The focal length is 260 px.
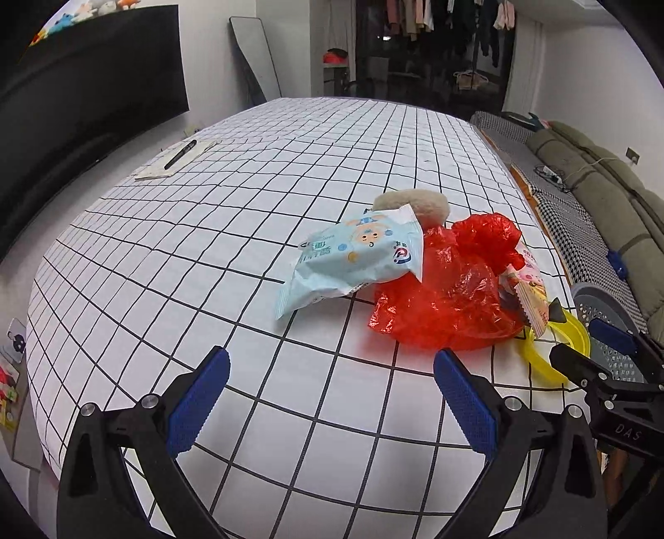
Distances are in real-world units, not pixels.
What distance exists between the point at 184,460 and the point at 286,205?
0.27 meters

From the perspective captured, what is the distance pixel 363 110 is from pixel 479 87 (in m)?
3.18

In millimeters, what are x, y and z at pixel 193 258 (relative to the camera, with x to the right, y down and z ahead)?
(-140, -19, 229)

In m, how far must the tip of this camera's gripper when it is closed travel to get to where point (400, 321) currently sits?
0.04

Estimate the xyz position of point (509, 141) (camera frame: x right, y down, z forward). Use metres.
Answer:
(1.768, -1.365, 1.810)

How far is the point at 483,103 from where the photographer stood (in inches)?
96.37

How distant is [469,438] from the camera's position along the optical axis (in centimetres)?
6.9

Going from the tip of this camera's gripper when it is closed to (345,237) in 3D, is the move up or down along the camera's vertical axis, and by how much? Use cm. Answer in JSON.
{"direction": "up", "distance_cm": 6.1}

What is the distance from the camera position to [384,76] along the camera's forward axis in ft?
8.82

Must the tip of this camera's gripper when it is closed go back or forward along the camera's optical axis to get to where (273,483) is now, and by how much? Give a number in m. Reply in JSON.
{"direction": "back", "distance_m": 0.022}

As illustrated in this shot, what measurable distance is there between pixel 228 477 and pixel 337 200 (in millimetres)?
291

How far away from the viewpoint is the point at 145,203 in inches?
12.47

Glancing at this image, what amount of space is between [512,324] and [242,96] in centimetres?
243.6

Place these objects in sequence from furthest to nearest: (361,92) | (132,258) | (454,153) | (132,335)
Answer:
(361,92) → (454,153) → (132,258) → (132,335)

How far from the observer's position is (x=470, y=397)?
0.248 ft

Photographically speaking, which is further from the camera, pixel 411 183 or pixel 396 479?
pixel 411 183

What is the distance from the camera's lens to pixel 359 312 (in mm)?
190

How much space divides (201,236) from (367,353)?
0.21 m

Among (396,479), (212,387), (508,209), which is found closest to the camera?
(212,387)

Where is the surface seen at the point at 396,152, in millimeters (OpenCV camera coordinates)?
(116, -229, 415)

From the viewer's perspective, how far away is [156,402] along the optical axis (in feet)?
0.20

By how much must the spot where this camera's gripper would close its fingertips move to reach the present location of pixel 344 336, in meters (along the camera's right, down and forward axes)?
(0.009, 0.007, 0.047)

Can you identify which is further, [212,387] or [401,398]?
[401,398]

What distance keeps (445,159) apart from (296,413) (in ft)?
1.55

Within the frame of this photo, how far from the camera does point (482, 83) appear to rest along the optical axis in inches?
87.04

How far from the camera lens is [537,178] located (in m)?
1.18

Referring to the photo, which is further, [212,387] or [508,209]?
[508,209]
